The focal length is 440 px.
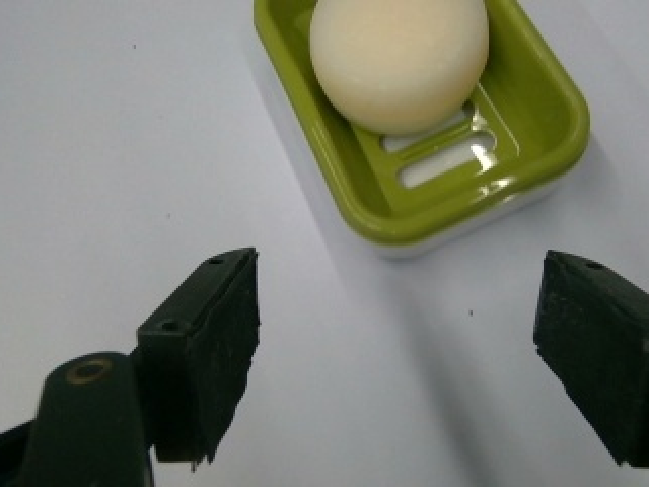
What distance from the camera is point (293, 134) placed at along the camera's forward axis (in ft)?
0.666

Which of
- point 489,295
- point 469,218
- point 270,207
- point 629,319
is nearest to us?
point 629,319

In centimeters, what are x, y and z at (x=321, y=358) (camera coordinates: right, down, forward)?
(-0.1, 4.6, 17.7)

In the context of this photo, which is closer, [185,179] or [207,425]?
[207,425]

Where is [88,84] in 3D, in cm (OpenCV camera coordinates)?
(-12.0, -8.2, 23.3)

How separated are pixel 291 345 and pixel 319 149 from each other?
79 millimetres

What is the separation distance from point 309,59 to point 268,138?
40mm

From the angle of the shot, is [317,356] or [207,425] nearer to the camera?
[207,425]

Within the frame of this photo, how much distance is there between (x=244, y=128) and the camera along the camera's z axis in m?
0.209

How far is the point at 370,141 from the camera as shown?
0.605 ft

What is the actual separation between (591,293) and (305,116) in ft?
0.388

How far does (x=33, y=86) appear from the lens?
240 millimetres

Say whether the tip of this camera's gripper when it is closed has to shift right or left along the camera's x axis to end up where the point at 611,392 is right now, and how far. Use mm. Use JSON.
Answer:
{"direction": "right", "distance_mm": 32}

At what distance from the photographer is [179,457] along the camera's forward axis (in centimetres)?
6.9

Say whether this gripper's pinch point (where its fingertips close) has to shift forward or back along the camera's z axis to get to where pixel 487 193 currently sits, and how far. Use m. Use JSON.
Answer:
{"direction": "forward", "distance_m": 0.032}

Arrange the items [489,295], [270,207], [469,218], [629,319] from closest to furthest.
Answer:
[629,319]
[469,218]
[489,295]
[270,207]

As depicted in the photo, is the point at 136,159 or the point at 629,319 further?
the point at 136,159

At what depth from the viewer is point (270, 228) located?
0.637 feet

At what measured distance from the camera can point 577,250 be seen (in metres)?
0.167

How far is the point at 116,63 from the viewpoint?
0.233m

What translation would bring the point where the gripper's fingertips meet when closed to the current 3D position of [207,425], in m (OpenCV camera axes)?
(-0.035, 0.022, -0.041)

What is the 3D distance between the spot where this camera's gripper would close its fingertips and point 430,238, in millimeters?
45

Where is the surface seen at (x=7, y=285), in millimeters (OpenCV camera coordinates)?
(-147, 19, 214)

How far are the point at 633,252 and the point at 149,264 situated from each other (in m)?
0.202

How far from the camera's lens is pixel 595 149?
0.175 m

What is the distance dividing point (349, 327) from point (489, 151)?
9.2 cm

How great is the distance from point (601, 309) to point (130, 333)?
0.595 ft
